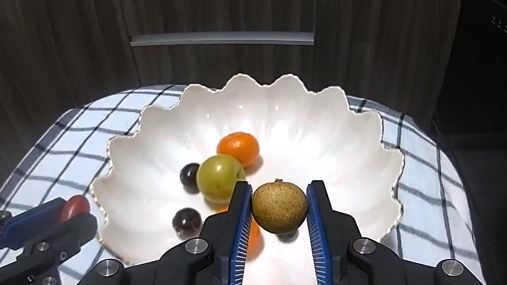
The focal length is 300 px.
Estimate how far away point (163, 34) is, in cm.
85.3
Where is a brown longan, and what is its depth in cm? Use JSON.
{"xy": [279, 208], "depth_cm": 10.7}
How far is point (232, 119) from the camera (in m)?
0.365
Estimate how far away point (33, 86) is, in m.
0.804
